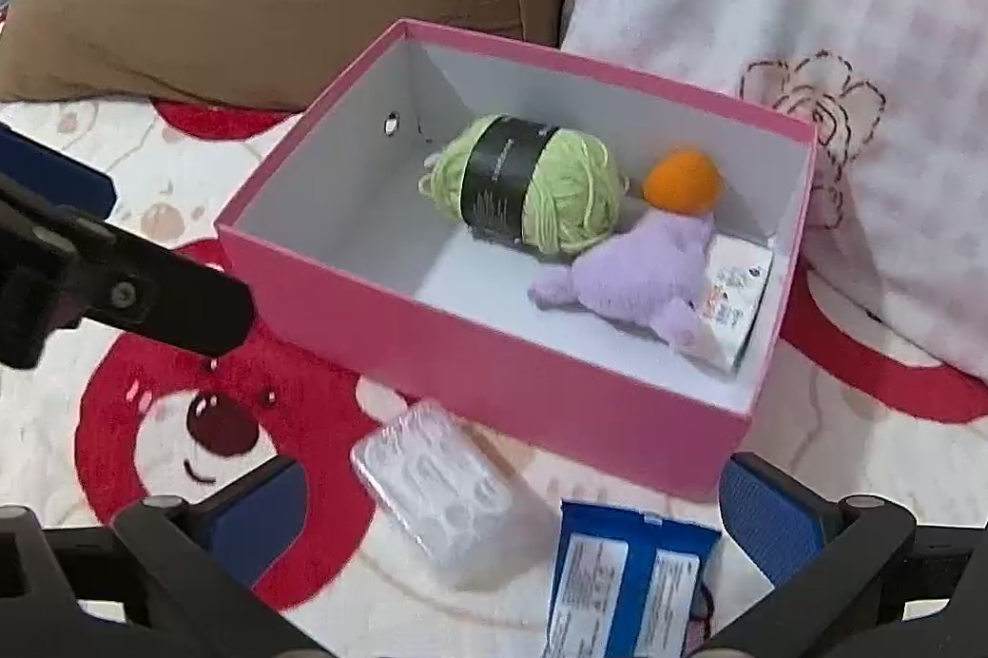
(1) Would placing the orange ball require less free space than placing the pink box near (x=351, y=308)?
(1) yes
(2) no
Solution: 1
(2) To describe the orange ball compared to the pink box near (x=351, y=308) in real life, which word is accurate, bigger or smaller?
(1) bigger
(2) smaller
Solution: 2
